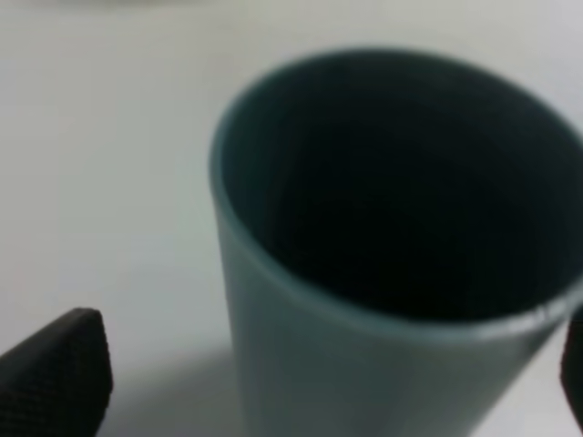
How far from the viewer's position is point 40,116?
0.212 m

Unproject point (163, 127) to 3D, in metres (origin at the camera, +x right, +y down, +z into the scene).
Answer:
(-0.051, -0.036, 0.213)

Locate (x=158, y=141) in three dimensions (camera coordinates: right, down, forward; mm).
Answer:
(-52, -30, 208)

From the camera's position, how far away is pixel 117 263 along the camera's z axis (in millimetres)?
174

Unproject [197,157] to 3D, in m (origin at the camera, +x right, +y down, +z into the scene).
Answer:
(-0.037, -0.024, 0.205)

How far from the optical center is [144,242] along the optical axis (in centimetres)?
18.0

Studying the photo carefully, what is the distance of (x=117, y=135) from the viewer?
20.8cm

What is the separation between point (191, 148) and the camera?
0.207m

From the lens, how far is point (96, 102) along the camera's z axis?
0.719 ft

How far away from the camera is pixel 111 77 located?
0.751ft

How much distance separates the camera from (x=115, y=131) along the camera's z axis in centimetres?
20.9

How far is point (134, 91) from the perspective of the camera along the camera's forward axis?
0.736 feet
